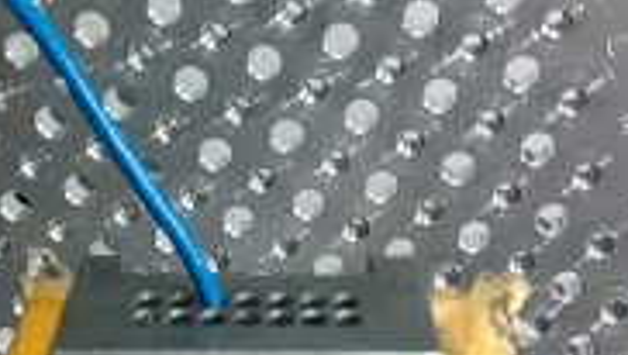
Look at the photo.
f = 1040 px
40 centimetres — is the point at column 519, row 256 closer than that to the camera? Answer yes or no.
Yes
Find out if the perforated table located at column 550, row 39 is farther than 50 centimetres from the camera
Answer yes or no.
No
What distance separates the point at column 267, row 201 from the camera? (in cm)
Around 30.4 centimetres
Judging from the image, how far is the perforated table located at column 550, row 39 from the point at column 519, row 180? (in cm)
Around 4.0 centimetres
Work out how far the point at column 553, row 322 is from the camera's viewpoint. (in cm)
Around 31.2 centimetres
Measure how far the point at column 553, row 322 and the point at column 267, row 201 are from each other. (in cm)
Around 9.3 centimetres
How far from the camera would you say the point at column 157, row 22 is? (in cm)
Around 27.7 centimetres
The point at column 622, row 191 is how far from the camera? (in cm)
Around 29.5 centimetres
